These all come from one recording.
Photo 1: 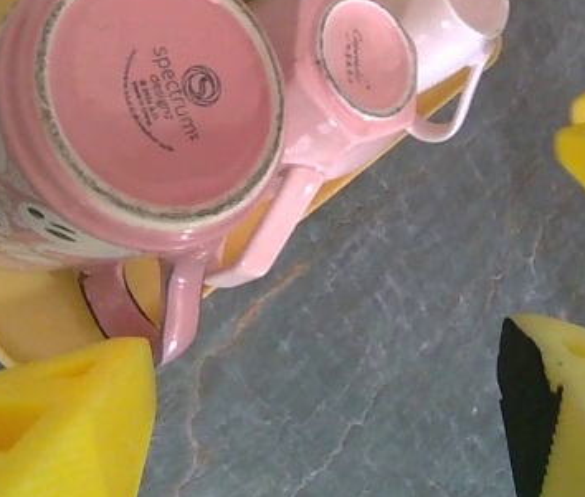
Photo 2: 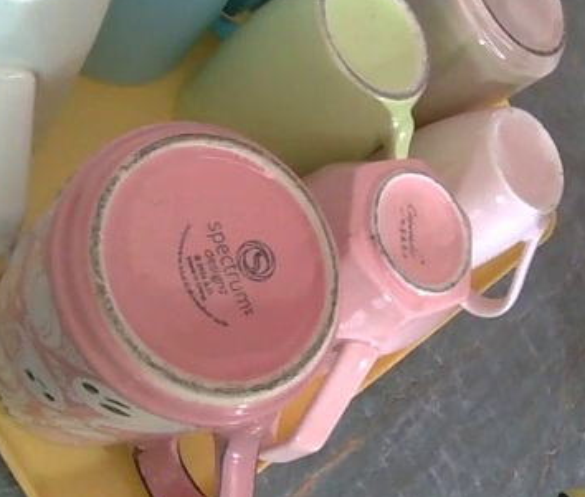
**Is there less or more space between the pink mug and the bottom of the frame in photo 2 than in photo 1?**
less

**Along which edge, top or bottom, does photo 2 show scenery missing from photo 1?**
top

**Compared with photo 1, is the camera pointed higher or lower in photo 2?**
higher

